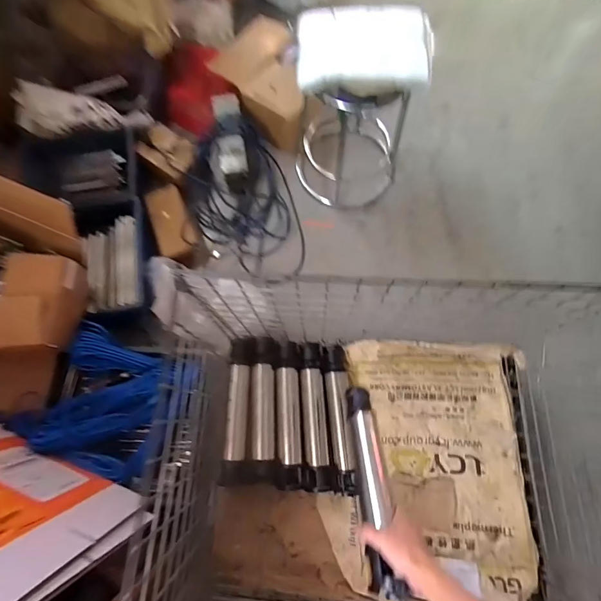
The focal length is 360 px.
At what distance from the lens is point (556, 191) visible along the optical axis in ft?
4.14

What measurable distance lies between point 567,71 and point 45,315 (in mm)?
2284

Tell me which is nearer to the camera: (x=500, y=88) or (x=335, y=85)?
(x=335, y=85)

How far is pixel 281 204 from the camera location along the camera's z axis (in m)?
1.36

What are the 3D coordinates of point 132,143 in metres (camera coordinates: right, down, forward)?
(-0.625, -0.582, 1.332)

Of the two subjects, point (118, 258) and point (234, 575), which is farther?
point (118, 258)

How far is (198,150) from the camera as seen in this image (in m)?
1.33

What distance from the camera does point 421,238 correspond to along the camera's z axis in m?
1.38

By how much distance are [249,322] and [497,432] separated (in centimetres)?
72.2

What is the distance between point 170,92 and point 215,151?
15.02 inches

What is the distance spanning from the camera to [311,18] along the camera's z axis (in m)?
0.99

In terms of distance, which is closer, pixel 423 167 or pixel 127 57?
pixel 423 167

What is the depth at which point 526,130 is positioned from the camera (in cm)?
152.2

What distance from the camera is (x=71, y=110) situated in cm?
124.6

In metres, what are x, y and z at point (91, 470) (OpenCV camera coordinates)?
(-0.546, 0.441, 0.940)

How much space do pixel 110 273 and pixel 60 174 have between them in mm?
568

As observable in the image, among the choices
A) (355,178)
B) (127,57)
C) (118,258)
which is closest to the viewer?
(118,258)

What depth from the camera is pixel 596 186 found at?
4.597 ft

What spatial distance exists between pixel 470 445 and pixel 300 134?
3.700ft

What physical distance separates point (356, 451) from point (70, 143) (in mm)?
1550

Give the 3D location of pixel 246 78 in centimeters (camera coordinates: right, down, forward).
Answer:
(-20.6, -84.0, 136.0)

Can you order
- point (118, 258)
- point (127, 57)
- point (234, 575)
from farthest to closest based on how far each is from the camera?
point (127, 57) > point (118, 258) > point (234, 575)

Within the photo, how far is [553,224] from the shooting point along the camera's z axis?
1273 mm
